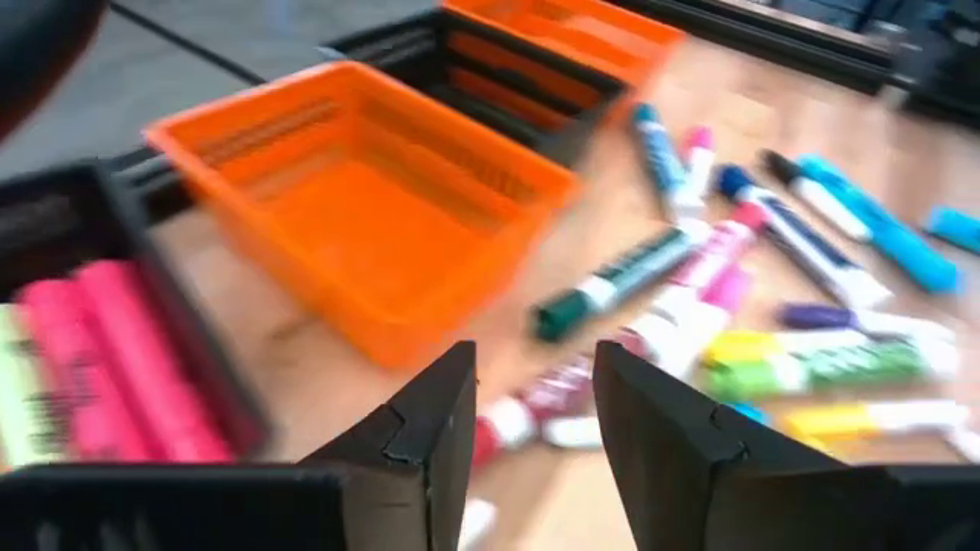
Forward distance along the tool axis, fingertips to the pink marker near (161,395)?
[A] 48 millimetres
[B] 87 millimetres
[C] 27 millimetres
[A] 48 millimetres
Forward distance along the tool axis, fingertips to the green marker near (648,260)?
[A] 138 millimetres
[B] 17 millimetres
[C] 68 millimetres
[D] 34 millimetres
[A] 138 millimetres
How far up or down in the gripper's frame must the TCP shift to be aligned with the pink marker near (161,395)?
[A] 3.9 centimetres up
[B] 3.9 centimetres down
[B] 3.9 centimetres down
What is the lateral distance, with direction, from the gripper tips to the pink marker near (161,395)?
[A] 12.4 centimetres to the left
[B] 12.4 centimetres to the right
[A] 12.4 centimetres to the left
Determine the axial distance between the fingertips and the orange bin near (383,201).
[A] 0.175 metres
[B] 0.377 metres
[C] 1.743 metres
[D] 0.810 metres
[A] 0.175 metres
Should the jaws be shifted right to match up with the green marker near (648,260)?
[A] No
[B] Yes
[B] Yes
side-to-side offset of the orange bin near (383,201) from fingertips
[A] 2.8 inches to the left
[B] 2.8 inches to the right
[A] 2.8 inches to the left
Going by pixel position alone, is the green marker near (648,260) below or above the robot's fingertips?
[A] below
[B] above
[B] above
